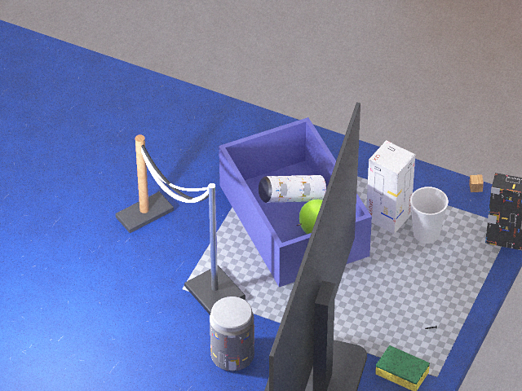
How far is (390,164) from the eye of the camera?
432.2cm

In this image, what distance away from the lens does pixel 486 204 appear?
449.5 centimetres

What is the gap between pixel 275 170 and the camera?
4.555 m

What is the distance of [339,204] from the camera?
13.222 feet

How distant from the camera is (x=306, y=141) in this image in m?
4.527

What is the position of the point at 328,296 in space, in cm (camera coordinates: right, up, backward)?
(12.2, -18.3, -396.8)

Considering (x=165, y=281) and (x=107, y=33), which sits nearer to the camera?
(x=165, y=281)

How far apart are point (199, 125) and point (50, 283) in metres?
0.526

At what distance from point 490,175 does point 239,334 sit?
152.3 cm

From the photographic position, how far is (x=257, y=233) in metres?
4.374

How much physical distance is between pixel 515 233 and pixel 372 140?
1.225 metres

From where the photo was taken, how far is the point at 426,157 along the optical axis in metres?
5.521

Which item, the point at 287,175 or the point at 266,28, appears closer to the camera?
the point at 287,175

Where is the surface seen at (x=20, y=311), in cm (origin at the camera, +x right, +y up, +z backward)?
(-47.3, -22.9, -430.8)

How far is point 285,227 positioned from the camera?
4.448 meters

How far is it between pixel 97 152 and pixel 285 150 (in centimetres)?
40.2

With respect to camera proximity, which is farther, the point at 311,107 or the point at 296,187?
the point at 311,107
